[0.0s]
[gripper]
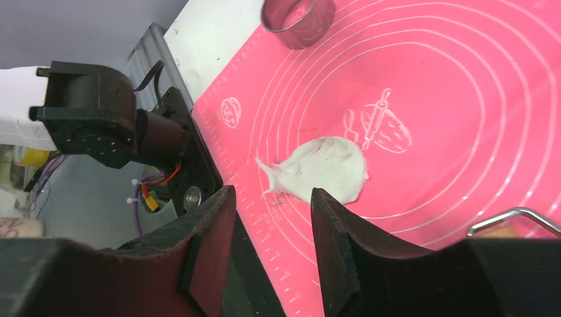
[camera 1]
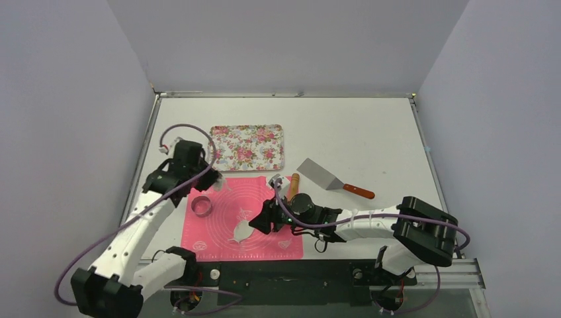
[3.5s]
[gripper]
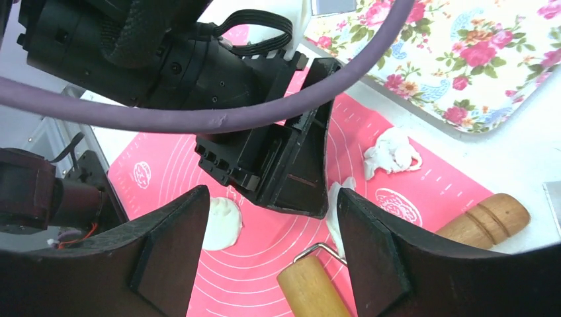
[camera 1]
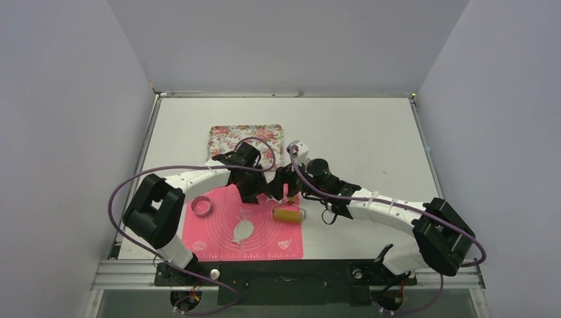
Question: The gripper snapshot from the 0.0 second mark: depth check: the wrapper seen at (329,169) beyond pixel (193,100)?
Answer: no

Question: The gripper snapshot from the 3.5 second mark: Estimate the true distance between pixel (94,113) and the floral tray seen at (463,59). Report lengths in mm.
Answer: 293 mm

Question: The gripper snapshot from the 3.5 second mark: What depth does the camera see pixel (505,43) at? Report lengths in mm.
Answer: 247 mm

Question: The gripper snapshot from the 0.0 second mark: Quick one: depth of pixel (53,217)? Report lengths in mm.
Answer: 591 mm

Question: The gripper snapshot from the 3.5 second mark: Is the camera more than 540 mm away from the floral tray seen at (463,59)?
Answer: no

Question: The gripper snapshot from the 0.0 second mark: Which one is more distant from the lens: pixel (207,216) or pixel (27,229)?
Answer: pixel (27,229)

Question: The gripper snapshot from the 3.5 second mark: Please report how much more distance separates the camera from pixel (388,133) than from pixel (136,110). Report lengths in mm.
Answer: 183 mm

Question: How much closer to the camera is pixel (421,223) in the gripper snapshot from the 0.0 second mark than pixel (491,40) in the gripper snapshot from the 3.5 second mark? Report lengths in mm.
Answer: 59 mm

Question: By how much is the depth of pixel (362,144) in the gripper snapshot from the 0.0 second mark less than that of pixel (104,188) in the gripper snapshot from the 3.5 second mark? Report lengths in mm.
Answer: 181 mm

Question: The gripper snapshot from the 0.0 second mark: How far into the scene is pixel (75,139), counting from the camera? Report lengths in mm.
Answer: 256 mm

